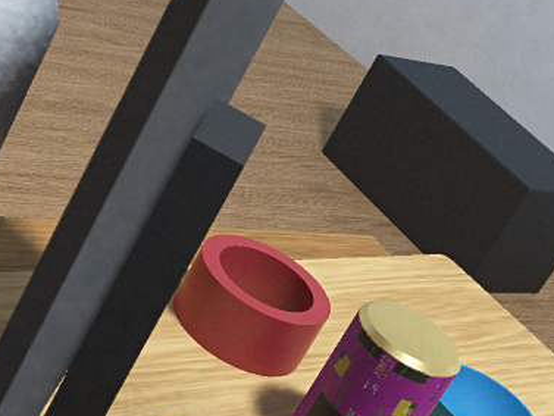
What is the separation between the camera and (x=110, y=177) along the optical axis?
0.365m

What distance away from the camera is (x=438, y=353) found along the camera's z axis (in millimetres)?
988

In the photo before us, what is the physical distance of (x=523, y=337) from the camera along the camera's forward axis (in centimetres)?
136.0

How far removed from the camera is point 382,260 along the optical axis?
135.2 centimetres

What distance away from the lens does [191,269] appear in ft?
3.596

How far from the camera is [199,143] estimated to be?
0.642 m

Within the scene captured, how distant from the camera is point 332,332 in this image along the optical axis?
3.910 feet

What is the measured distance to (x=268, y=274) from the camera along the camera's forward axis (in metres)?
1.144

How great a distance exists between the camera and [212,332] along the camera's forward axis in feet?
3.514
